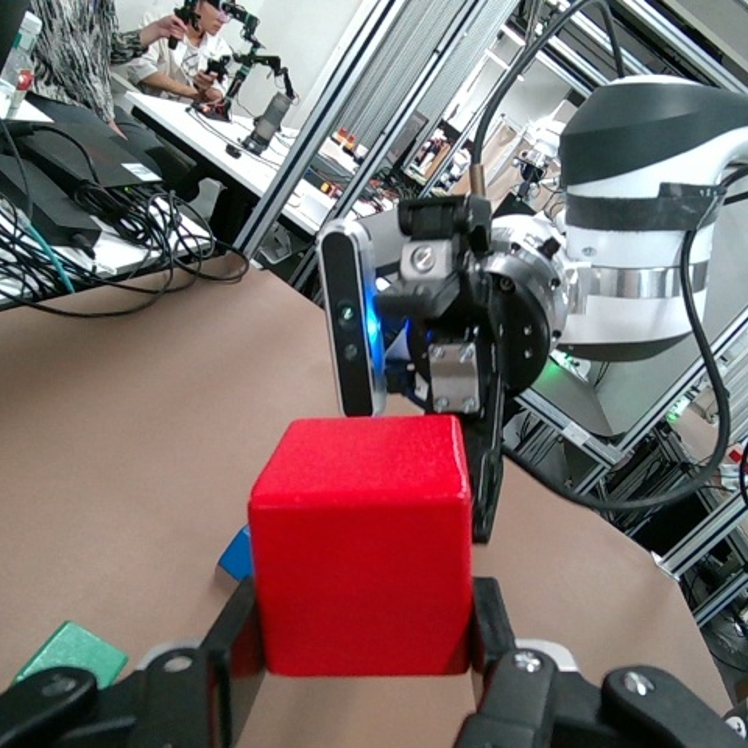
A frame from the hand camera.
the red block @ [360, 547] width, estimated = 4.9 cm
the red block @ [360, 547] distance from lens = 13.3 cm
